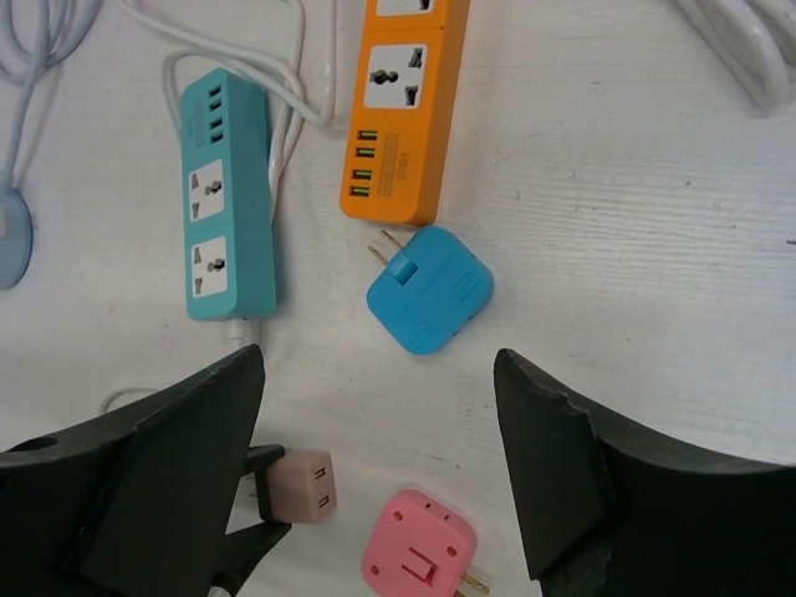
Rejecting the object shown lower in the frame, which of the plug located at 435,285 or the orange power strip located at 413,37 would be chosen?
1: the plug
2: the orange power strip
2
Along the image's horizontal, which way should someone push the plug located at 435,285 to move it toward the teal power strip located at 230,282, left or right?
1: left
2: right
1
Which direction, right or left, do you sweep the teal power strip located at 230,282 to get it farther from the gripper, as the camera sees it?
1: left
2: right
1
